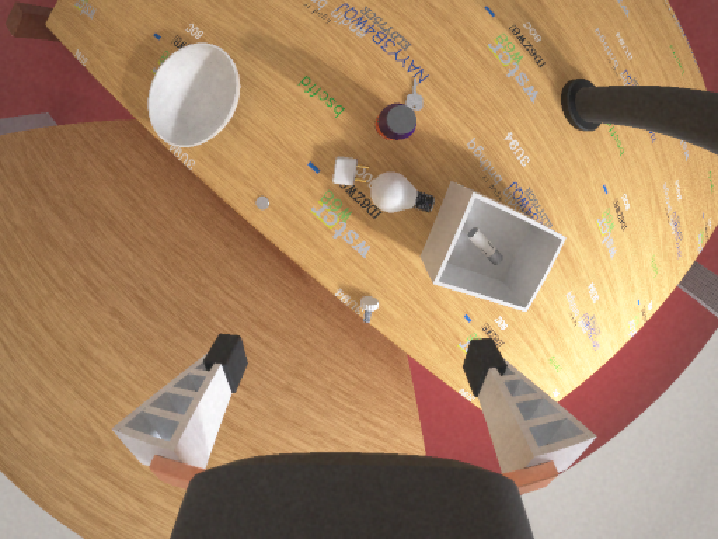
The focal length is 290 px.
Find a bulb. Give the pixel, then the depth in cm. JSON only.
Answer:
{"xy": [398, 194], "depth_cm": 35.4}

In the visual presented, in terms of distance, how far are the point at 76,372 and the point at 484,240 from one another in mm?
694

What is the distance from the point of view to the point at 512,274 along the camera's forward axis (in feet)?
1.447

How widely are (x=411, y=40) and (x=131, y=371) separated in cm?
69.5

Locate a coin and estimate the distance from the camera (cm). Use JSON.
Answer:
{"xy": [262, 202], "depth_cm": 40.8}

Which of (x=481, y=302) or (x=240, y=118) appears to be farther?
(x=481, y=302)

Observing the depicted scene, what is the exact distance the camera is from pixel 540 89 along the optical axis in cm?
32.7

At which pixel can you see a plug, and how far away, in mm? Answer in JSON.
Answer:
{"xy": [347, 170], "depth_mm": 372}

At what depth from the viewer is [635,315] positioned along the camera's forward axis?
0.514 m

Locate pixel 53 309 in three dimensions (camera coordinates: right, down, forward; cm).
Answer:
(-54.3, 7.1, 31.0)

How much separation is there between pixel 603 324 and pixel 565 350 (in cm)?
12.2

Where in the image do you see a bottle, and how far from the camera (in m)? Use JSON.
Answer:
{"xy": [396, 122], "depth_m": 0.265}

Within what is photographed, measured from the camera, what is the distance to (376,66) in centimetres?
32.8

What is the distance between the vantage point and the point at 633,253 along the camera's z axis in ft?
1.447

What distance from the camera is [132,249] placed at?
0.556 metres

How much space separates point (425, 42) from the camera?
31.0 centimetres

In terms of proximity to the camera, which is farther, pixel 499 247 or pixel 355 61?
pixel 499 247

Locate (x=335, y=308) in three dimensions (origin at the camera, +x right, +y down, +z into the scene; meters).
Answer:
(-0.093, 0.156, 1.168)

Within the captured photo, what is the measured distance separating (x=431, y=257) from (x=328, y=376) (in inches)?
22.72

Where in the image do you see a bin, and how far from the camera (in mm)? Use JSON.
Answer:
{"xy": [505, 235], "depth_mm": 428}

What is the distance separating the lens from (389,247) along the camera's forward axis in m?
0.442

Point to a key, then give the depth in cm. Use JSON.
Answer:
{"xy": [414, 98], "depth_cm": 34.5}

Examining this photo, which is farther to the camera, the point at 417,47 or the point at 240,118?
the point at 240,118
